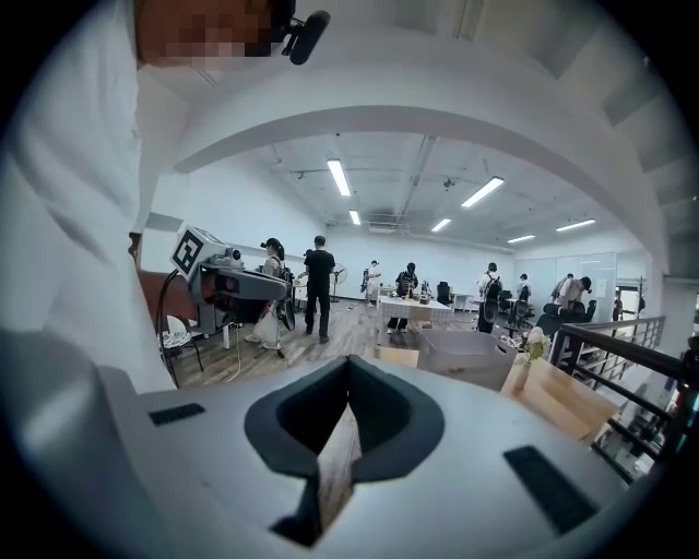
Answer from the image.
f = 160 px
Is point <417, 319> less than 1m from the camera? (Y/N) N
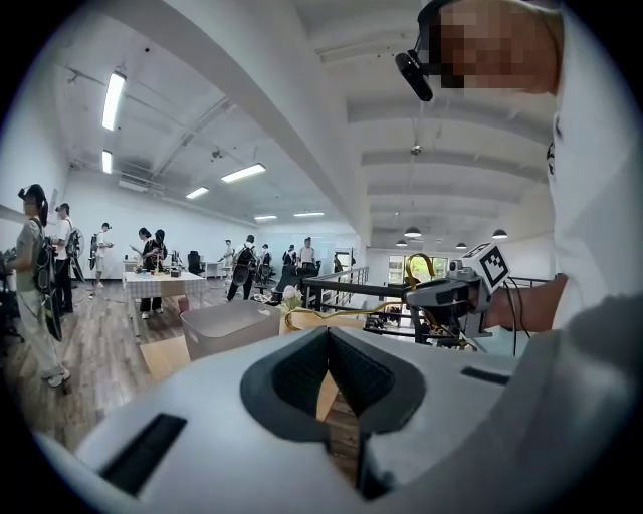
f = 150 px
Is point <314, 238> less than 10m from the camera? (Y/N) Y
